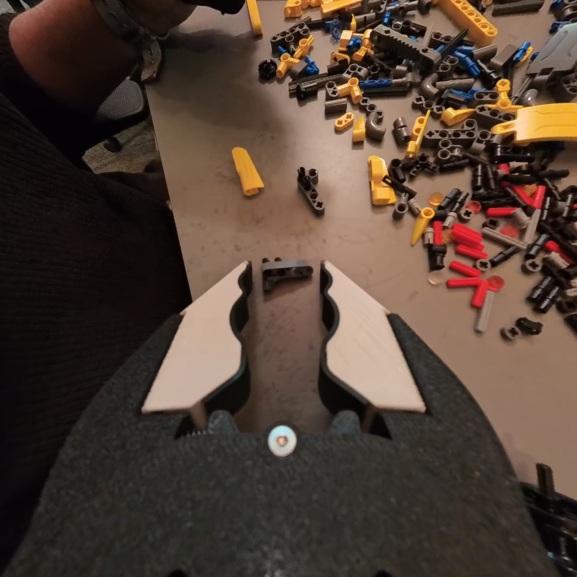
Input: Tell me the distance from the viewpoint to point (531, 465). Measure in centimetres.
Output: 11.6 centimetres
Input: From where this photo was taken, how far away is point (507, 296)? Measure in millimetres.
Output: 136 millimetres
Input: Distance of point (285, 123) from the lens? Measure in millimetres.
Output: 188 millimetres
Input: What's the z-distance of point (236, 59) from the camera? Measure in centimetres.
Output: 21.2 centimetres
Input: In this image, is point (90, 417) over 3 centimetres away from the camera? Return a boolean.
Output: true
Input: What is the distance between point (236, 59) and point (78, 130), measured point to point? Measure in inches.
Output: 8.8 inches
